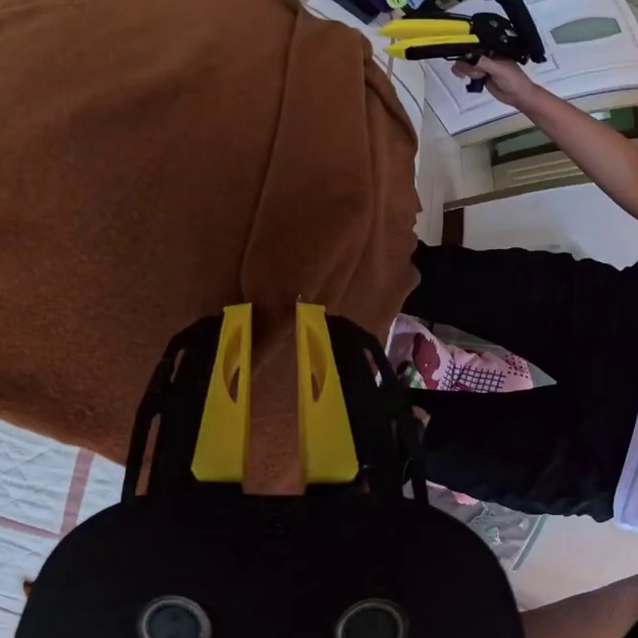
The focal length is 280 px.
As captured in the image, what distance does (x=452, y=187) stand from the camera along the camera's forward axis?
6.108 ft

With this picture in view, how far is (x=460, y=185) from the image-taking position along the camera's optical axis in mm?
1964

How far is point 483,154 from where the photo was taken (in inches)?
97.17

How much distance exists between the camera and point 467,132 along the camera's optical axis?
1.955 meters

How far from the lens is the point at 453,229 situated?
64.22 inches

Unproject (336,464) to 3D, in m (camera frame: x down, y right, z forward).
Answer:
(0.038, 0.006, 0.067)

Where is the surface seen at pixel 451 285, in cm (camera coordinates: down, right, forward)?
(-5.8, 23.8, 47.0)

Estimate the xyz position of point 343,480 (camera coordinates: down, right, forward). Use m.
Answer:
(0.041, 0.008, 0.065)

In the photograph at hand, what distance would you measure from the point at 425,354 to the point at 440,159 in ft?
5.726

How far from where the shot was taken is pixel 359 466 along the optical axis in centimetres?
6.7

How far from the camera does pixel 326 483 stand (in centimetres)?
6.4

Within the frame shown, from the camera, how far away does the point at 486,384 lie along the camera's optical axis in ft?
2.762

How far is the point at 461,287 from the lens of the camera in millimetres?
458

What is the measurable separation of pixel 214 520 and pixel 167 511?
0.034 ft
